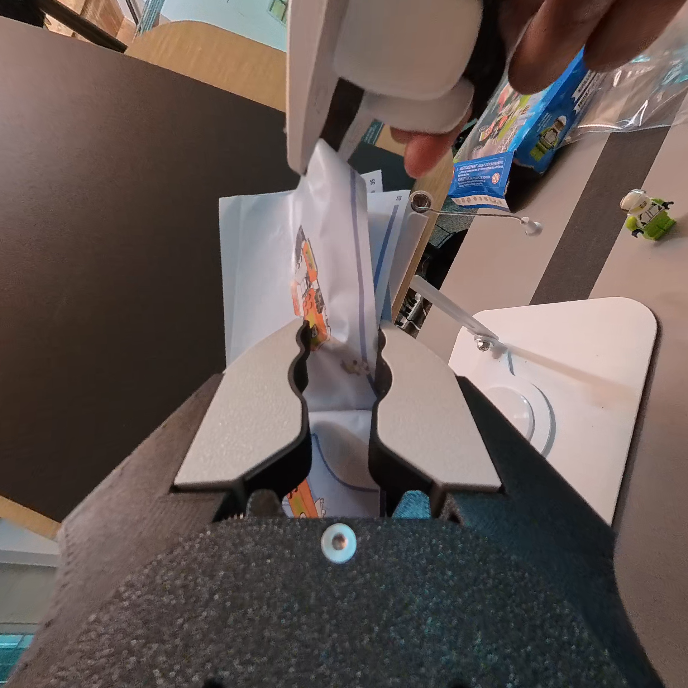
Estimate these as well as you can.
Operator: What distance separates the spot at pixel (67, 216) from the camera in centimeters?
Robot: The depth is 18.4 cm.
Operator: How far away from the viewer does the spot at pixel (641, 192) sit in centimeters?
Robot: The camera is 19.0 cm from the spot at pixel (641, 192).
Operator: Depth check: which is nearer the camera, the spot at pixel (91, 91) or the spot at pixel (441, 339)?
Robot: The spot at pixel (91, 91) is closer.
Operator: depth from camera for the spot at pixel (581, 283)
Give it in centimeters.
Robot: I'd say 24.1 cm.
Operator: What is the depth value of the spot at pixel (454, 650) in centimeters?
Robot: 3.9 cm.
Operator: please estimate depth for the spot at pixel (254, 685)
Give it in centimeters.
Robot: Looks like 3.6 cm.
